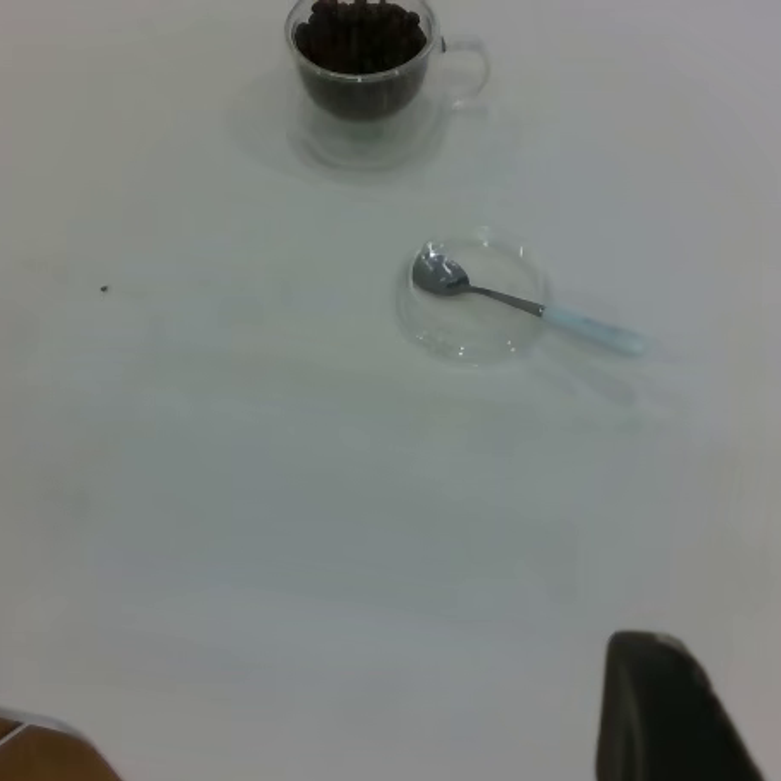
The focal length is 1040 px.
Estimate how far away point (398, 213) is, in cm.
61.5
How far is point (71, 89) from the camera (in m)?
0.68
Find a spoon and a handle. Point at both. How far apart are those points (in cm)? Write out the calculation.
Spoon: pixel (437, 274), depth ~ 58.8 cm
Handle: pixel (605, 334), depth ~ 56.5 cm
Offset across the image ~ 9.5 cm
Depth offset = 58.8 - 56.5 = 2.3 cm
Straight-line distance = sqrt(offset across the image**2 + depth offset**2) = sqrt(9.5**2 + 2.3**2) = 9.8 cm
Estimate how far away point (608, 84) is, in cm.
66.2
